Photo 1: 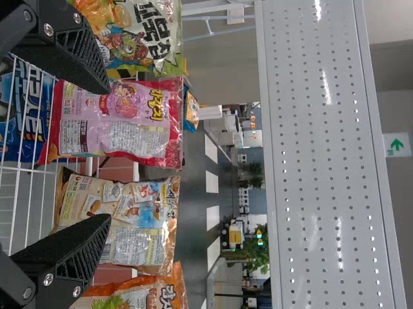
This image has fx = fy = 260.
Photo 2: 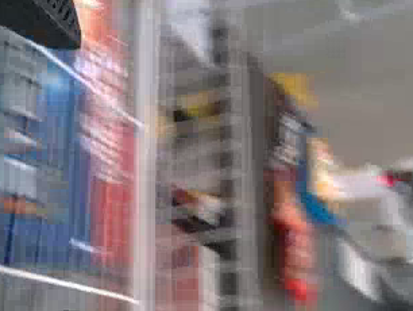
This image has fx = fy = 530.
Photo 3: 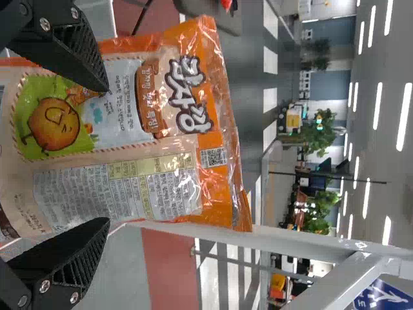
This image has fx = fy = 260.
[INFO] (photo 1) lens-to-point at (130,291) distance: 42 centimetres
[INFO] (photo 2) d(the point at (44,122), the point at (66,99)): 3 centimetres
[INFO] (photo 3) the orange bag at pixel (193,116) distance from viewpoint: 19 centimetres
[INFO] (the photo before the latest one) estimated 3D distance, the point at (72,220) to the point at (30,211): 3 centimetres
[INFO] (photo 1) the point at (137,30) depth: 46 centimetres
